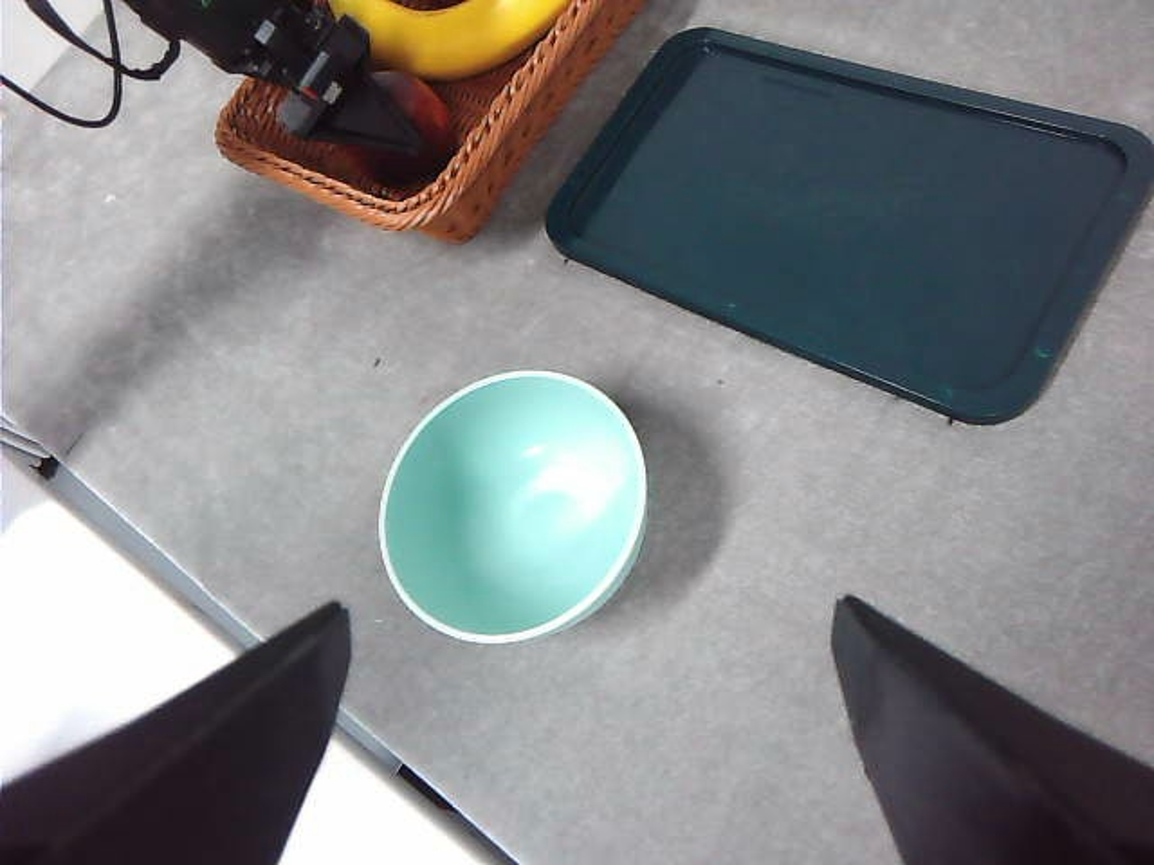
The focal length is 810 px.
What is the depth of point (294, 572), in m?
0.423
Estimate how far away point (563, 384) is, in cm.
35.7
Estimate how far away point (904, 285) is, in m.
0.381
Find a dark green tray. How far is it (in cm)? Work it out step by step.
Pixel: (866, 217)
Edge pixels: (622, 100), (1095, 296)
Apparent size = sqrt((1095 - 622)^2 + (296 - 100)^2) = 512 px
Real size ≈ 27.0 cm
Depth = focal length * real size / apparent size = 810 * 27.0 / 512 = 42.7 cm
